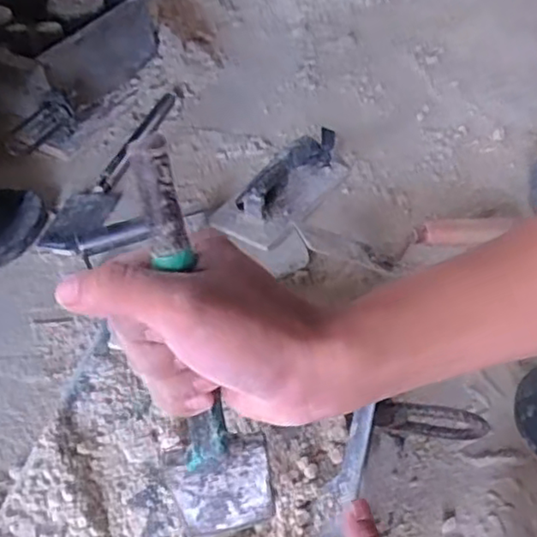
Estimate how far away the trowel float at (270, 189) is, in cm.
76.3
